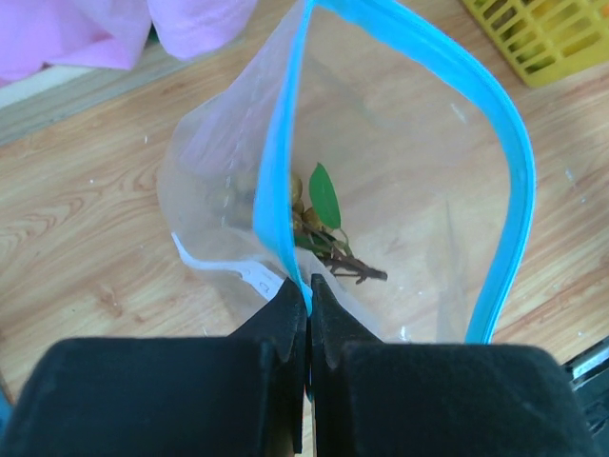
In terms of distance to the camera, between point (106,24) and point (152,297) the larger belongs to point (152,297).
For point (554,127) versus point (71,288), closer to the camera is point (71,288).
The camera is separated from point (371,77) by 38 centimetres.
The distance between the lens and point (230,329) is 36 centimetres.
